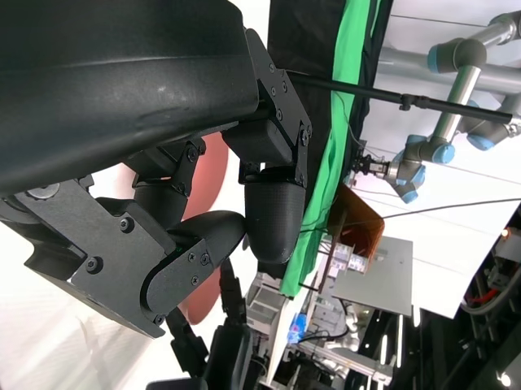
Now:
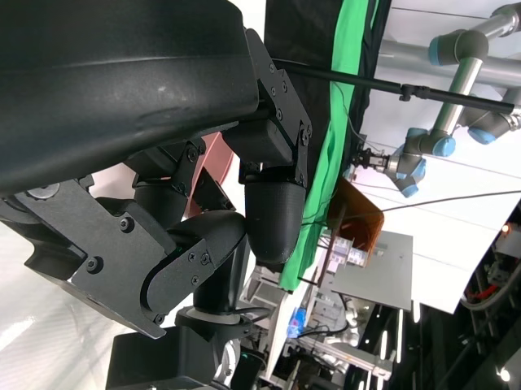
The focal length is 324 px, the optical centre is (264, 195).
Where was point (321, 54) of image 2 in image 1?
[322, 63]
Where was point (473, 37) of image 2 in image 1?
[471, 46]
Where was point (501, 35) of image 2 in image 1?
[498, 43]
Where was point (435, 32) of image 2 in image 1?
[433, 40]
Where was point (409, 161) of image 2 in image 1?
[408, 167]
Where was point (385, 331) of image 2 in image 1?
[385, 335]
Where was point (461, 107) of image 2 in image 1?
[459, 116]
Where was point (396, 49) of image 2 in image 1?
[396, 57]
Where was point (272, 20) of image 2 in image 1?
[274, 31]
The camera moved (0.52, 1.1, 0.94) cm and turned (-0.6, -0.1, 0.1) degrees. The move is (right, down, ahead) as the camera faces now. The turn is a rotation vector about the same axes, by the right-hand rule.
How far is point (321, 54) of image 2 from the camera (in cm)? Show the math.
Same point in image 1: (322, 63)
Lens distortion: small
Without the rotation = (322, 63) rotated by (0.6, 0.1, -0.1) degrees = (323, 59)
Disparity in y = 59 − 54 = 5 px, too small to triangulate
Depth ≈ 81.8 cm
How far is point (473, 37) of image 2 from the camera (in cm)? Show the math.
Same point in image 1: (471, 46)
Lens distortion: small
Without the rotation = (471, 46) rotated by (0.6, 0.1, -0.1) degrees = (473, 41)
Disparity in y = 41 − 37 = 4 px, too small to triangulate
Depth ≈ 116.3 cm
